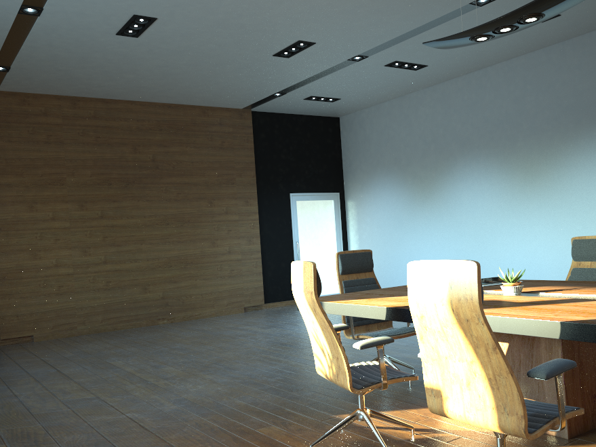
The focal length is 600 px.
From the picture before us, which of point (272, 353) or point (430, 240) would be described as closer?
point (272, 353)

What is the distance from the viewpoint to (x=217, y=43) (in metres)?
7.43

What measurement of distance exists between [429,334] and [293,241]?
9011mm

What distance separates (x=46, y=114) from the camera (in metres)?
9.21

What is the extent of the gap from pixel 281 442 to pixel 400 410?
968 mm

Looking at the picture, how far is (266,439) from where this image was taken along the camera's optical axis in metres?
3.76

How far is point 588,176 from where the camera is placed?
8033 mm

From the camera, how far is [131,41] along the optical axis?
23.5 feet

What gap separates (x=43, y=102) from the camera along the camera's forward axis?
30.2ft

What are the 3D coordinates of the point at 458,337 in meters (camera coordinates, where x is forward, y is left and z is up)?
(2.51, -0.67, -0.48)

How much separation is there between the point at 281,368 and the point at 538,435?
12.0 ft

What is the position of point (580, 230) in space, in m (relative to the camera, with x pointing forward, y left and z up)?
(8.15, -3.83, -0.10)

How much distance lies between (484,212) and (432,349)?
722 cm

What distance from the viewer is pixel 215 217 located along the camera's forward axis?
1065 centimetres

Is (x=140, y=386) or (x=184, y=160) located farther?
(x=184, y=160)

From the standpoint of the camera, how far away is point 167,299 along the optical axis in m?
10.1

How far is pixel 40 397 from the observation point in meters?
5.32

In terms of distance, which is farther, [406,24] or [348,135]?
[348,135]

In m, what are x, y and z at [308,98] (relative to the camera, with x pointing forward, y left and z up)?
(10.60, -0.18, 2.18)

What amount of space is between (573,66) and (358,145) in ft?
15.1

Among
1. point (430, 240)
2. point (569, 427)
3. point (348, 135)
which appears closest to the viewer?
point (569, 427)

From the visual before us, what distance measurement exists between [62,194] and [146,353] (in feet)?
11.0

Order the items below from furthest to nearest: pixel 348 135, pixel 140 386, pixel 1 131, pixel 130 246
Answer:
pixel 348 135
pixel 130 246
pixel 1 131
pixel 140 386
